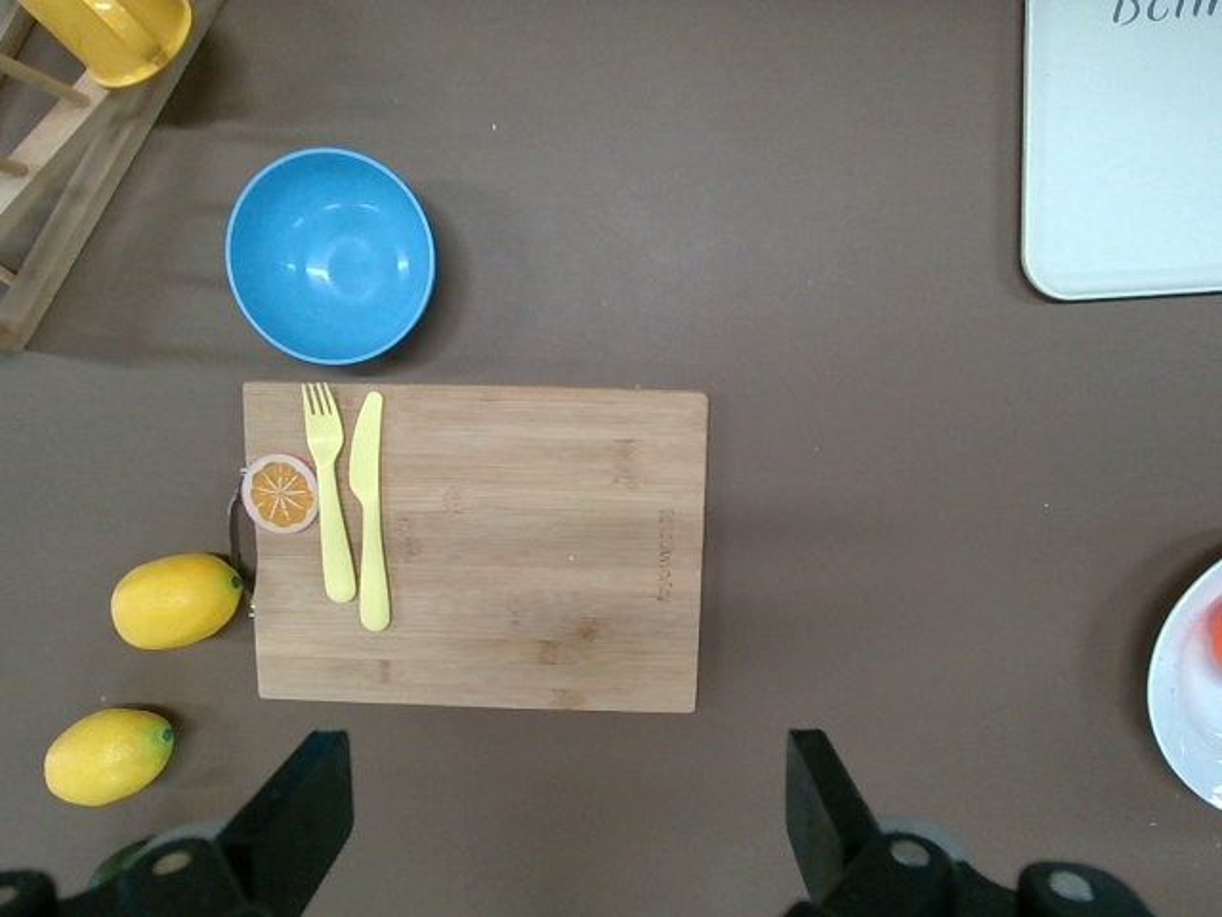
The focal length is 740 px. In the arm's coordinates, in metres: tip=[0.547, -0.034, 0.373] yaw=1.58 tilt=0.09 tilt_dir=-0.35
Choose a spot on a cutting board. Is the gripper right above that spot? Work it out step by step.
Cutting board: pixel (545, 507)
Going straight down, the gripper lands at: (618, 468)
Error right in the image: about -0.053 m
Error up in the image: about -0.028 m
Image right, in the arm's axes = (cos(yaw), sin(yaw)) = (cos(1.58), sin(1.58)) = (-0.009, 1.000)
Image up, in the arm's axes = (-sin(yaw), cos(yaw)) = (-1.000, -0.009)
Move = error right * image right + error up * image up = -0.053 * (-0.009, 1.000) + (-0.028) * (-1.000, -0.009) = (0.028, -0.053) m
Goal = tip + move = (0.547, -0.034) + (0.028, -0.053) = (0.575, -0.087) m
Length of the move = sqrt(0.028^2 + (-0.053)^2) = 0.060 m
Lined up (within 0.02 m)? 0.060 >= 0.02, so no
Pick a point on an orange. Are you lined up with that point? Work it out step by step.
Orange: pixel (277, 486)
Going straight down, the gripper lands at: (618, 468)
Error right in the image: about -0.244 m
Error up in the image: about -0.009 m
Image right, in the arm's axes = (cos(yaw), sin(yaw)) = (cos(1.58), sin(1.58)) = (-0.009, 1.000)
Image up, in the arm's axes = (-sin(yaw), cos(yaw)) = (-1.000, -0.009)
Move = error right * image right + error up * image up = -0.244 * (-0.009, 1.000) + (-0.009) * (-1.000, -0.009) = (0.011, -0.244) m
Goal = tip + move = (0.547, -0.034) + (0.011, -0.244) = (0.558, -0.278) m
Length of the move = sqrt(0.011^2 + (-0.244)^2) = 0.244 m
Lined up (within 0.02 m)? 0.244 >= 0.02, so no
